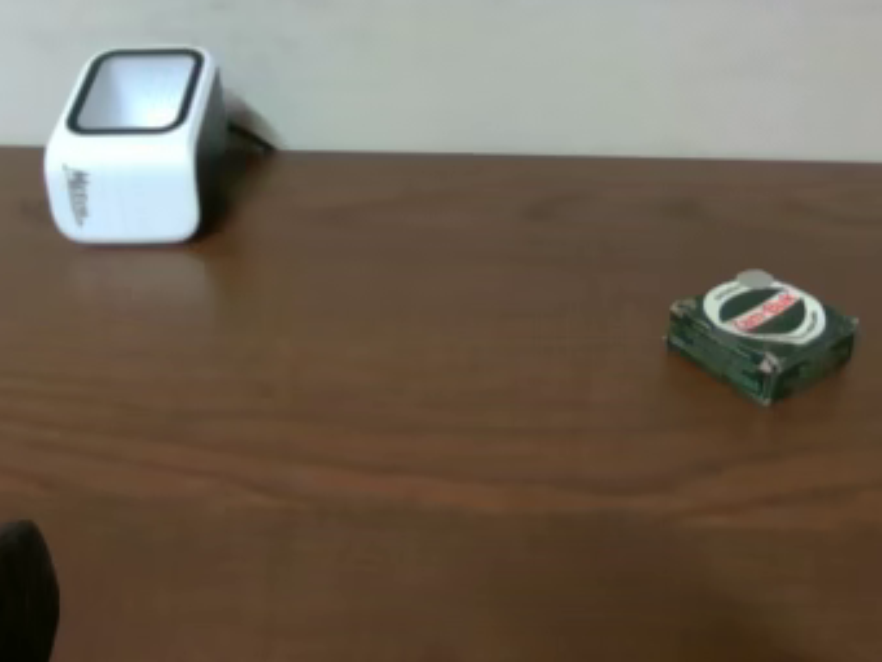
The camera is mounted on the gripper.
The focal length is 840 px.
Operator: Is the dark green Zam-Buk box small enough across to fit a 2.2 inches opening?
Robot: nope
